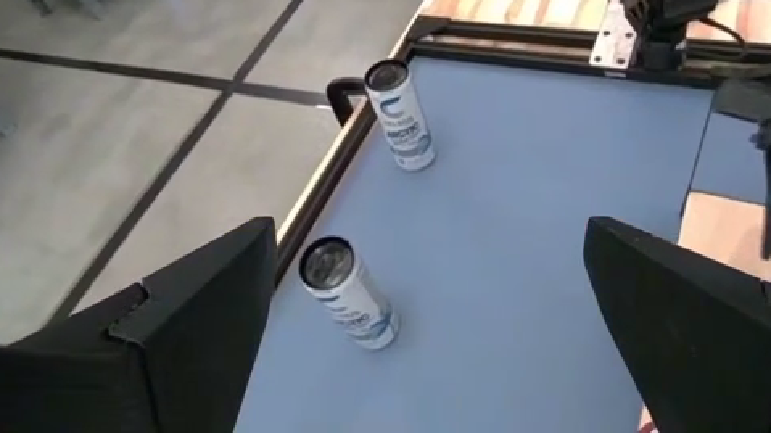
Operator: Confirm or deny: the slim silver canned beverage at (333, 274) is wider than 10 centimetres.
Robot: no
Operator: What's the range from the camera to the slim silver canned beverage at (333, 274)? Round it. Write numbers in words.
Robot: forty-seven centimetres
